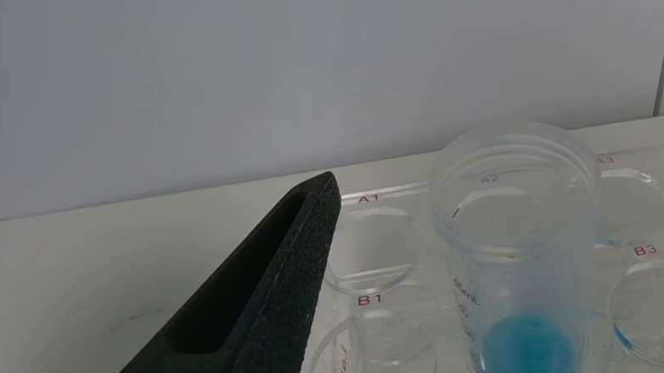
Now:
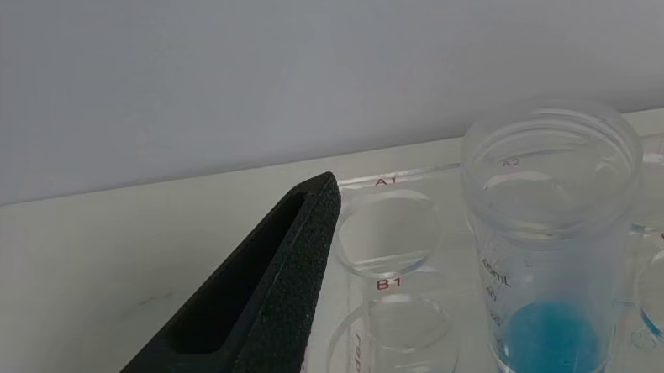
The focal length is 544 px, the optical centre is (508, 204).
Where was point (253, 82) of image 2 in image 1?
[239, 99]
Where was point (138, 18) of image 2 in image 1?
[123, 40]
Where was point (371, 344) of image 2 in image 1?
[354, 357]
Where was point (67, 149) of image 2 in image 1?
[57, 167]
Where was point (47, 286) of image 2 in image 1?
[37, 302]
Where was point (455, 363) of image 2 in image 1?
out of view
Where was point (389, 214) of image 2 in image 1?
[372, 229]
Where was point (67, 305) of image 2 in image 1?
[57, 321]
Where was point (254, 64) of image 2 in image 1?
[239, 82]
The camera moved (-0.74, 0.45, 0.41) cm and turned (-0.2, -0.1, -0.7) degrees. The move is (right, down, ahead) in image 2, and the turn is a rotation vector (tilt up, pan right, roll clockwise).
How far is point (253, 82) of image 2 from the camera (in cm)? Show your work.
In image 1: (239, 99)
Lens distortion: small
With the camera's turn undone = (239, 99) rotated by (0.2, 0.1, 0.7) degrees = (241, 94)
Parallax in x = 241 - 253 = -12 px
Pixels from centre = 241 - 508 = -267 px
Depth = (focal length × move right - pixels from centre × move ahead) / parallax = (544 × (-0.74) - (-267) × 0.41) / (-12) = (-402.56 - (-109.47)) / (-12) = -293.09 / (-12) = 24.4 cm
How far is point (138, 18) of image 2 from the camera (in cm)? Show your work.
In image 1: (123, 40)
Lens distortion: small
With the camera's turn undone = (123, 40) rotated by (0.2, 0.1, 0.7) degrees = (126, 33)
Parallax in y = 33 - 18 = 15 px
Pixels from centre = 33 - 204 = -171 px
Depth = (focal length × move down - pixels from centre × move ahead) / parallax = (544 × 0.45 - (-171) × 0.41) / 15 = (244.8 - (-70.11)) / 15 = 314.91 / 15 = 21.0 cm
